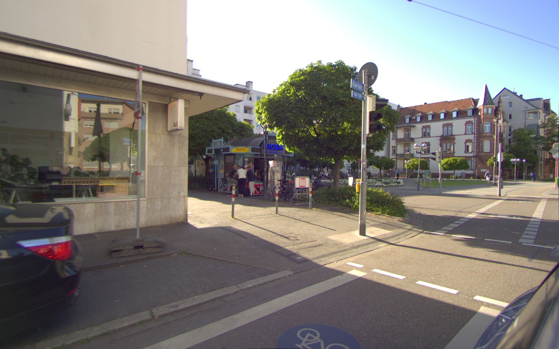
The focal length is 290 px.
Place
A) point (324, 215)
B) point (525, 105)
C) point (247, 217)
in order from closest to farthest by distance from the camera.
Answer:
point (247, 217) → point (324, 215) → point (525, 105)

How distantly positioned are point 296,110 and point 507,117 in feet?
277

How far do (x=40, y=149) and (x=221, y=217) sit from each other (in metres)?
7.39

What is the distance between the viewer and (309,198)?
1258 centimetres

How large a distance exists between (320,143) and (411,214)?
474 centimetres

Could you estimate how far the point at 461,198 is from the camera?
16.9m

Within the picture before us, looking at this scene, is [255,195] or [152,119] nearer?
[152,119]

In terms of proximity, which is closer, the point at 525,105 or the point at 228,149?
the point at 228,149

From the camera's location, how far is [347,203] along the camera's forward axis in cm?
1102

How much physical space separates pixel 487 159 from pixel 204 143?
66.3m

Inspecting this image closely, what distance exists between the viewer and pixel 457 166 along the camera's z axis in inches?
2332

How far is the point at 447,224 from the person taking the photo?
28.4 feet

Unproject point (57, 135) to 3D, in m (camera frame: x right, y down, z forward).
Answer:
(-7.92, -1.26, 10.49)

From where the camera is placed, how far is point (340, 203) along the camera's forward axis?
37.2 ft

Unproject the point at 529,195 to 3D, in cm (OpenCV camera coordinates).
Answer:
(1685, 153, 1922)

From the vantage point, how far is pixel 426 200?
50.5ft

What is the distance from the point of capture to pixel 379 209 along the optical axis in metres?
10.1

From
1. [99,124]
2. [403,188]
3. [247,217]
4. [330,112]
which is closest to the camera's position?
[247,217]

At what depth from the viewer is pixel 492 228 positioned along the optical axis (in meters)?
7.84

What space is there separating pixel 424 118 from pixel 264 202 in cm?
7256

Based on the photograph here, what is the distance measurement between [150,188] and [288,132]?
7534 mm

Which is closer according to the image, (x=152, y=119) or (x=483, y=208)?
(x=152, y=119)

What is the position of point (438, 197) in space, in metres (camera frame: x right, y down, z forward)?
(9.59, 1.51, 17.06)
